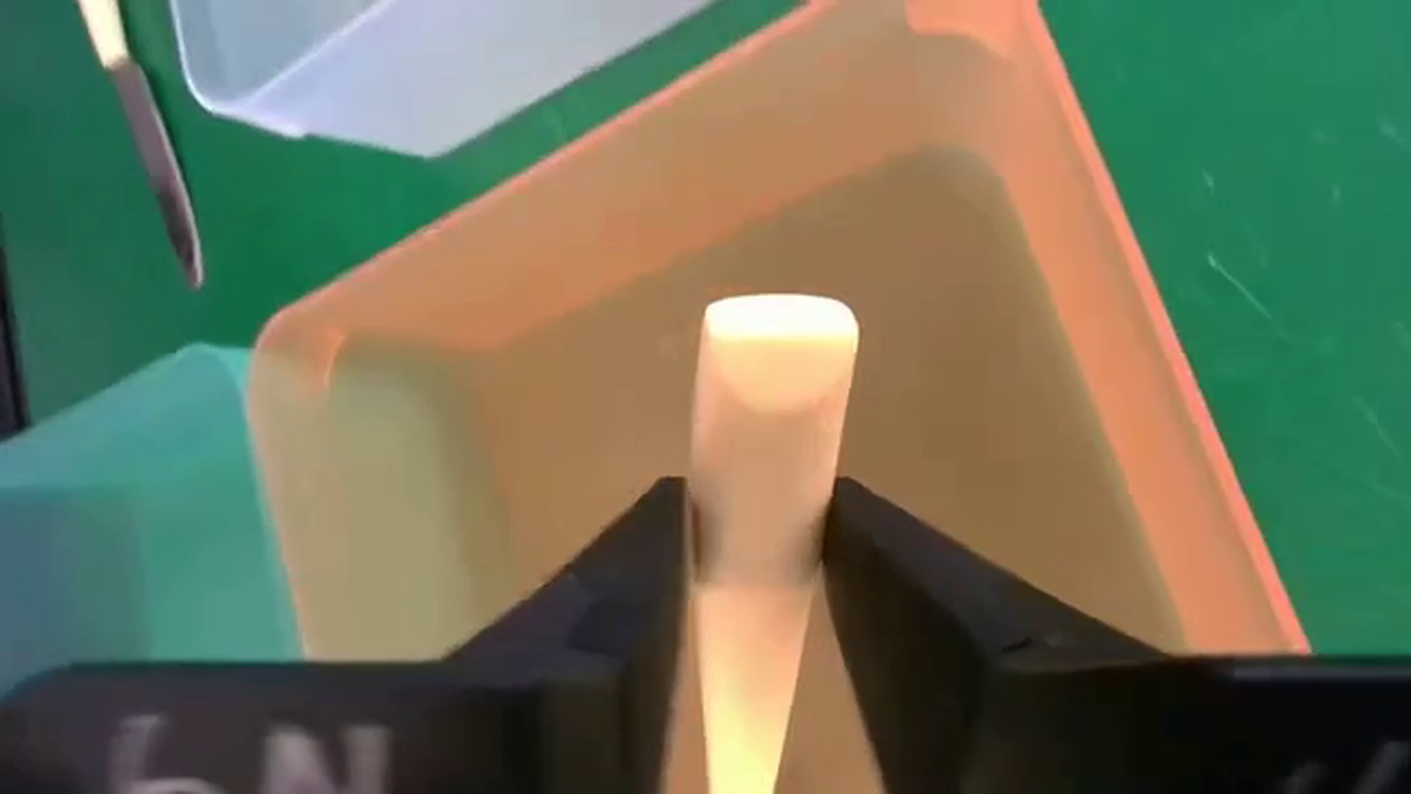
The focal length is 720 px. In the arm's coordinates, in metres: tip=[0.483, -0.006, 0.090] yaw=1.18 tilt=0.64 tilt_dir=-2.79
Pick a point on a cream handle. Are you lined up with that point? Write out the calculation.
Cream handle: at (770, 451)
Going straight down, the gripper lands at: (777, 517)
Gap right in the image ≈ 0.006 m
Gap up in the image ≈ 0.010 m
Image right, in the arm's axes = (cos(yaw), sin(yaw)) = (cos(1.18), sin(1.18)) = (0.381, 0.925)
Image up, in the arm's axes = (-sin(yaw), cos(yaw)) = (-0.925, 0.381)
Move = gap right × image right + gap up × image up = 0.006 × (0.381, 0.925) + 0.010 × (-0.925, 0.381) = (-0.007, 0.009) m
Target = tip + move = (0.483, -0.006) + (-0.007, 0.009) = (0.476, 0.003) m
Length of the move = √((-0.007)² + 0.009²) = 0.011 m
Lined up (within 0.02 m)? 0.011 < 0.02, so yes
